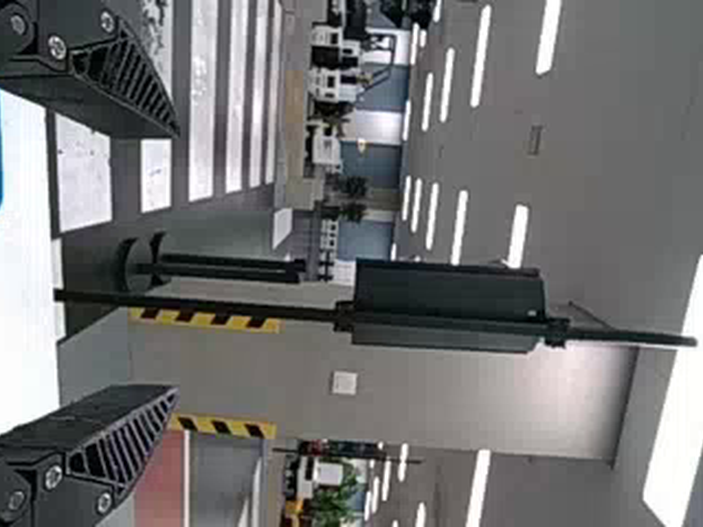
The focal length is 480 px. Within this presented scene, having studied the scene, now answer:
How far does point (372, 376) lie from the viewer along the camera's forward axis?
97.75 inches

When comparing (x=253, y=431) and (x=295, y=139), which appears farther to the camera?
(x=295, y=139)

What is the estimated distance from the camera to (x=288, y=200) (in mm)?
6643

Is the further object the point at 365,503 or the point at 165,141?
the point at 365,503

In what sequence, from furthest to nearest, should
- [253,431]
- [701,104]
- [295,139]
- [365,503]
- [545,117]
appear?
[365,503]
[295,139]
[545,117]
[253,431]
[701,104]

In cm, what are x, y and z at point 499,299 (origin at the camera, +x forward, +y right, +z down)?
(174.2, 54.2, 13.3)

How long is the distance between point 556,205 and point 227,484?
4140mm

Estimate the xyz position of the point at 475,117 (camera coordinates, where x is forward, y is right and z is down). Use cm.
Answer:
(599.3, 156.7, -185.0)

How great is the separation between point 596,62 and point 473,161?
2.899 meters

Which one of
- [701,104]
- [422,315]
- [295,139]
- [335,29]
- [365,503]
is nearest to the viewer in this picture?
[422,315]

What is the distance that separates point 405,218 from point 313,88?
361.9 centimetres

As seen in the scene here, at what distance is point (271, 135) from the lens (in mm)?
5765

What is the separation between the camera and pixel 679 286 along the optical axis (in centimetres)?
220.1

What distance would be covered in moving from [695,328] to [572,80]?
212.7 centimetres

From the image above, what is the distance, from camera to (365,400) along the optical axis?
250.8 centimetres

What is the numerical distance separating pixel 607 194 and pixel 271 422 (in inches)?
93.58

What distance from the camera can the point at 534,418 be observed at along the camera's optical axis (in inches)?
98.88

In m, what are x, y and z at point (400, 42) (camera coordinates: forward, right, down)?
(10.648, 1.113, -4.985)

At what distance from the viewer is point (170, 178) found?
9.194 feet

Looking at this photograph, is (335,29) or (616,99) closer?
(616,99)

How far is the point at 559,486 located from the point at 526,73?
347.5cm

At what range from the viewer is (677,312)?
2.202 m

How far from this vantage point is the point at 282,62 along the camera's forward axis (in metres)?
6.045
